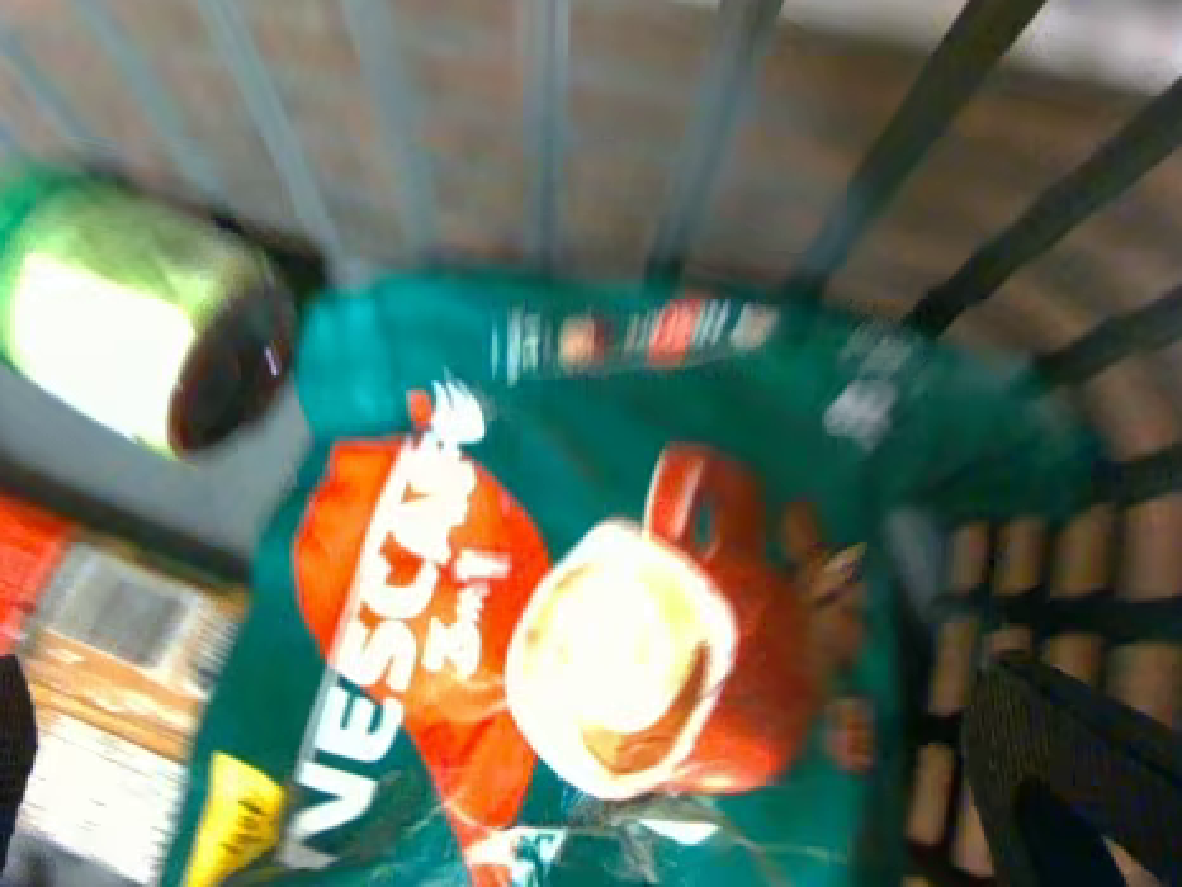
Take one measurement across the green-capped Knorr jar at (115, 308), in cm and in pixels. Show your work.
True size: about 6.7 cm
Edge pixels: (64, 399), (173, 209)
Size in the image = sqrt((173 - 64)^2 + (399 - 209)^2) = 219 px
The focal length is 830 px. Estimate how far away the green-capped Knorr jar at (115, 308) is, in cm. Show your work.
Depth = focal length * true size / size in the image = 830 * 6.7 / 219 = 25.4 cm
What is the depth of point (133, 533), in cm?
27.7
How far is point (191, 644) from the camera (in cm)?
24.2
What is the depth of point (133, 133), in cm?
23.5
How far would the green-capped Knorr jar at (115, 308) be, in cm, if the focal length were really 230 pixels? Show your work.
Depth = focal length * true size / size in the image = 230 * 6.7 / 219 = 7.0 cm
